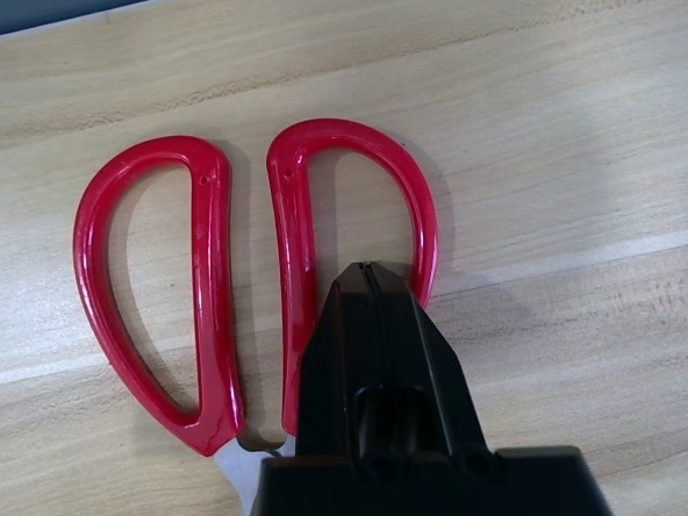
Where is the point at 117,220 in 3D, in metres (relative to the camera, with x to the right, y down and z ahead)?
(-0.063, -0.011, 0.130)

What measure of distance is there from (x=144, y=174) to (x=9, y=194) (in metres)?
0.05

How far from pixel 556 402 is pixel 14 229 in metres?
0.17

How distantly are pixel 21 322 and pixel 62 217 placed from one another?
3.4 cm

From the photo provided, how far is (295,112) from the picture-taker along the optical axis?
0.442ft

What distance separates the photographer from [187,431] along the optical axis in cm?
12.2

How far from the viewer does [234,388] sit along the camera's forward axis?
0.397 ft

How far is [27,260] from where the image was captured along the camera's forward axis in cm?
13.6

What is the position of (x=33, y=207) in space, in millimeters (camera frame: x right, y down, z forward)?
(-91, -15, 136)

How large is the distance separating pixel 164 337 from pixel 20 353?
1.80 inches

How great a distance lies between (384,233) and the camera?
0.12 m

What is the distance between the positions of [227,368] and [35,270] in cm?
6.7

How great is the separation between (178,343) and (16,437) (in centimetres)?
6.1

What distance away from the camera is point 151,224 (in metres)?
0.13

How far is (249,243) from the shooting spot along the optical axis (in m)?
0.12

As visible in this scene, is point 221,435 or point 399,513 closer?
point 399,513

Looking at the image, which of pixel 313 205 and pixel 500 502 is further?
pixel 313 205

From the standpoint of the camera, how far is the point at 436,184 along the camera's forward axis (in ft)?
0.43

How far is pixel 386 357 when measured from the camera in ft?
0.26

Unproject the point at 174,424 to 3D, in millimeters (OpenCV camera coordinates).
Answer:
(-45, 45, 123)

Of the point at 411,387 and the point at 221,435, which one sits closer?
the point at 411,387
